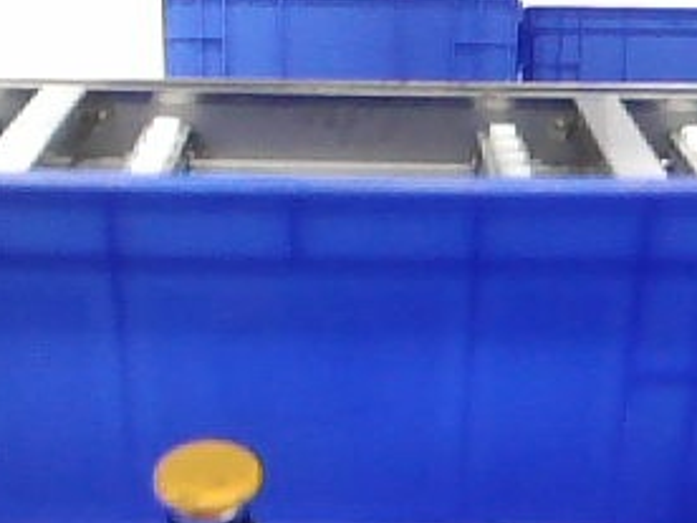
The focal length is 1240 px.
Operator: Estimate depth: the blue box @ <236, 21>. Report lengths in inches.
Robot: 59.1 inches
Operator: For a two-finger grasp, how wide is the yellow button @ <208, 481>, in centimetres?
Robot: 3.7 centimetres
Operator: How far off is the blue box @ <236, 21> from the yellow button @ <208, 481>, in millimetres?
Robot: 1156 millimetres
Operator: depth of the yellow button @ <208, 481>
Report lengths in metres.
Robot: 0.437 metres
